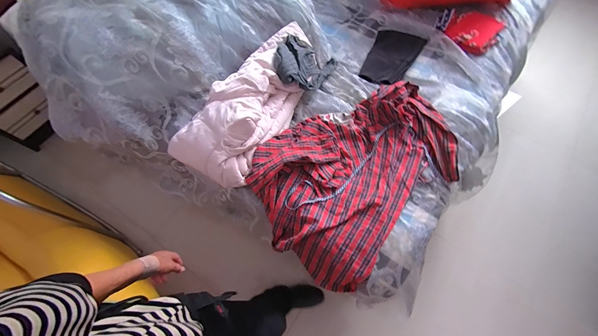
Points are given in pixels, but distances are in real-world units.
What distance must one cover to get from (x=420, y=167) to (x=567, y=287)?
90.8cm

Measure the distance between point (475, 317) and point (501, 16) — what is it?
125.3 centimetres

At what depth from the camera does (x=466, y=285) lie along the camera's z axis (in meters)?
1.175

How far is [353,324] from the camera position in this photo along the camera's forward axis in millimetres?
1084

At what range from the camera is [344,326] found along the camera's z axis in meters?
1.089

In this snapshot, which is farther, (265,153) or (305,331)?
(305,331)

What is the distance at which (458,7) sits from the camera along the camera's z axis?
1.022 meters

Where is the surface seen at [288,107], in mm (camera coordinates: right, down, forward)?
(-35, -206, 860)

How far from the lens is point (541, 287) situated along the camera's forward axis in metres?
1.050

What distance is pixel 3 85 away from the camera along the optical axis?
1.224 metres

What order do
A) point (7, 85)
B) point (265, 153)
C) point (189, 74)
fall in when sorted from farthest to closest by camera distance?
1. point (7, 85)
2. point (189, 74)
3. point (265, 153)

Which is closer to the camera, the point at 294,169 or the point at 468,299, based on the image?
the point at 294,169

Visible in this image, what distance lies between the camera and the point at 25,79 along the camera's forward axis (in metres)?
1.273

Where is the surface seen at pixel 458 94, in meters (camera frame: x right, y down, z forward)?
(0.542, -0.249, 0.864)

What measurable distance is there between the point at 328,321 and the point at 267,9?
1266 millimetres

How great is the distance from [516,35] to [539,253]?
0.922 metres

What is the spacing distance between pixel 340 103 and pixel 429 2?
60.2cm

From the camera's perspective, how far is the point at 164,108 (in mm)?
874

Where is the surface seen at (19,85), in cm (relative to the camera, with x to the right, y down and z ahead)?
(-139.6, -41.1, 126.7)

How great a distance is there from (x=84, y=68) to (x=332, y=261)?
0.911m

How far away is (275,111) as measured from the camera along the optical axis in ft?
2.700

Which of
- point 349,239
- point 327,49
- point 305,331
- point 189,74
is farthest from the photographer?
point 305,331

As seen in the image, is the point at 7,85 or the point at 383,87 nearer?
the point at 383,87
